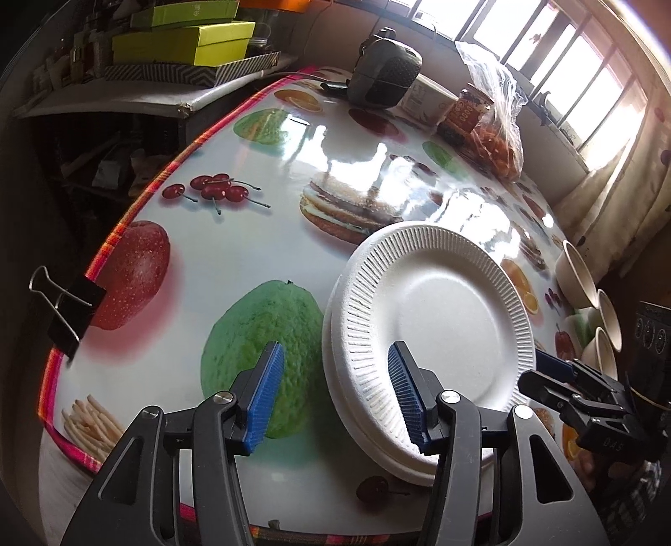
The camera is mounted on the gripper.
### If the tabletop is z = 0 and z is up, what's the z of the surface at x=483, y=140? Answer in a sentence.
The surface at x=483, y=140 is 3.9 cm above the tabletop.

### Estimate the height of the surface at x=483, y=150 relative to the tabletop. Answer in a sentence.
Measured up from the tabletop, the surface at x=483, y=150 is at 2.2 cm.

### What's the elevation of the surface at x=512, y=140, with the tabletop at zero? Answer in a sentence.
Measured up from the tabletop, the surface at x=512, y=140 is at 8.1 cm.

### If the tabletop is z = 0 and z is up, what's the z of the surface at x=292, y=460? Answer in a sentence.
Measured up from the tabletop, the surface at x=292, y=460 is at 0.0 cm.

